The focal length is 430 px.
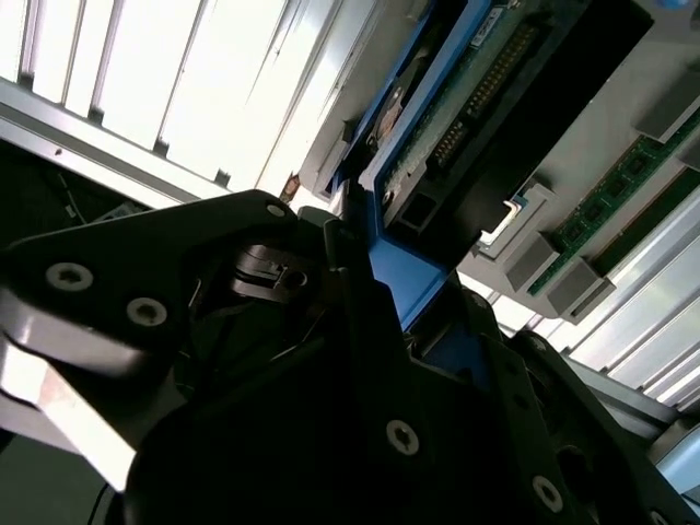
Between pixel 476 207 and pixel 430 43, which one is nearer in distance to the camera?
pixel 476 207

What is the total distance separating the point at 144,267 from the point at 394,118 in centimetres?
13.2

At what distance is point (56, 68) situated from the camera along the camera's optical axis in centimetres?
23.7

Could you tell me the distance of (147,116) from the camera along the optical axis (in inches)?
9.78

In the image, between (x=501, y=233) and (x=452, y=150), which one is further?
(x=501, y=233)

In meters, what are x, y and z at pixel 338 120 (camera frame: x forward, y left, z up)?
(0.239, 0.006, 0.077)

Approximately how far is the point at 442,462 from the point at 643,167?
223 mm

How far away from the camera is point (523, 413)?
0.272 feet

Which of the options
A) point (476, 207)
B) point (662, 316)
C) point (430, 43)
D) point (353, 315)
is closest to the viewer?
point (353, 315)

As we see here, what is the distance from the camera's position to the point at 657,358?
12.85 inches

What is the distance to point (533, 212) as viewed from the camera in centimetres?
25.3

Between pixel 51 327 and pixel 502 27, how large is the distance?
124mm

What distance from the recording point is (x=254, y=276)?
107 mm

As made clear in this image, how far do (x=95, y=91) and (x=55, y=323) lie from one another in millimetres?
233

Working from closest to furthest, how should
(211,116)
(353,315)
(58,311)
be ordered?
(58,311) < (353,315) < (211,116)

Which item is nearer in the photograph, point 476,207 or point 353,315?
point 353,315

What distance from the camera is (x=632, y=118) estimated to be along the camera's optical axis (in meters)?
0.232

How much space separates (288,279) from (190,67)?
0.592ft

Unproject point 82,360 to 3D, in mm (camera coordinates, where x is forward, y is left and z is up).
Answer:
(63, 39, -15)

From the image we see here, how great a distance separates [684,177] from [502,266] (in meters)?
0.110

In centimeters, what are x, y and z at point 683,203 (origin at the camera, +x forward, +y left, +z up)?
(26.4, -20.7, 3.5)

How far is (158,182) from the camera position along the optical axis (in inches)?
10.58

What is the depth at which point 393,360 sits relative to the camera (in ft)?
0.262
